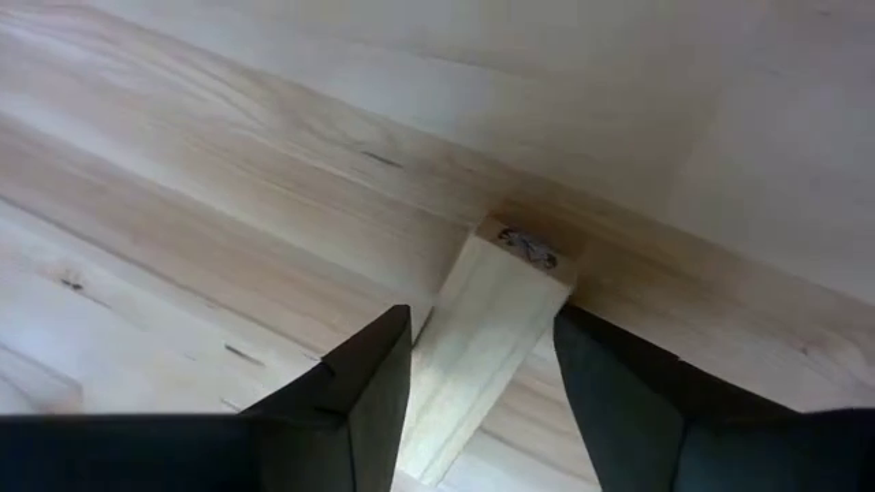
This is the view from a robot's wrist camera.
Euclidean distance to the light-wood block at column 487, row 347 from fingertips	1.0 cm.
